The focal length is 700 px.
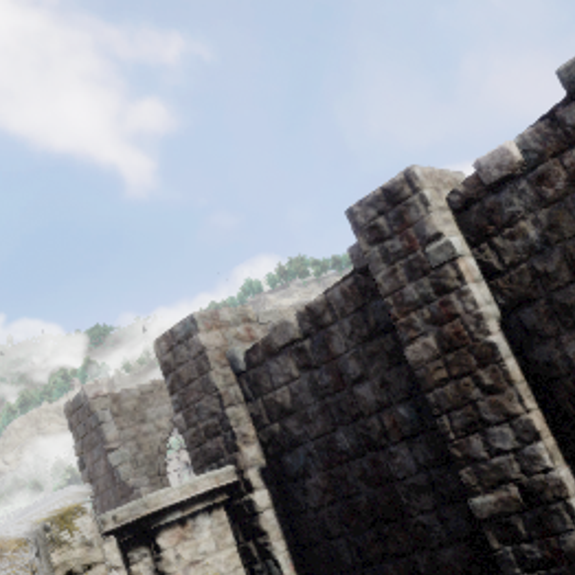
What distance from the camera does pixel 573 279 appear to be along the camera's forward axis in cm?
771

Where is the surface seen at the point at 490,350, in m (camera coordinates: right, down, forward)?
(2.41, 0.74, 8.12)

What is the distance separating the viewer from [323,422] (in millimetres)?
10690

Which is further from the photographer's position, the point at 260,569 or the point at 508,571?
the point at 260,569

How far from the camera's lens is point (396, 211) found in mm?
8942

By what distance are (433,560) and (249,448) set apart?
3.47 metres

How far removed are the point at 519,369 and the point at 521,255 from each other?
1362 millimetres

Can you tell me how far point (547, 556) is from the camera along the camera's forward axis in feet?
25.6

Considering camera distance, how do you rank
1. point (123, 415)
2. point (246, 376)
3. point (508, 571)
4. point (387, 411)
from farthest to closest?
point (123, 415) > point (246, 376) > point (387, 411) > point (508, 571)

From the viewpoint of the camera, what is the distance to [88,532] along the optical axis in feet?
16.7

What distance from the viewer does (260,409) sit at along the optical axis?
1169 cm

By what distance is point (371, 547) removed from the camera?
10.2 meters

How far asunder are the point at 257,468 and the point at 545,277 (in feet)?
18.8

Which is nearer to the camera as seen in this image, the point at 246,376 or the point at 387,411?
the point at 387,411

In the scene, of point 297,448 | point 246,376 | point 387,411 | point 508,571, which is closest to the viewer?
point 508,571

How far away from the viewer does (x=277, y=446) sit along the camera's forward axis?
11449 mm

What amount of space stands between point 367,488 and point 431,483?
1.12 meters

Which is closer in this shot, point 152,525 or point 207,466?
point 152,525

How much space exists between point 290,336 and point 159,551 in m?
3.42

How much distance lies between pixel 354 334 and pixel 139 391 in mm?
14907

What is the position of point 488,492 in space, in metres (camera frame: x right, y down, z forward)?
(2.41, 2.44, 8.30)

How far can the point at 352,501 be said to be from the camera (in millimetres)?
10390

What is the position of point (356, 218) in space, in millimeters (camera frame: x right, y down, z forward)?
(951, -938, 9419)
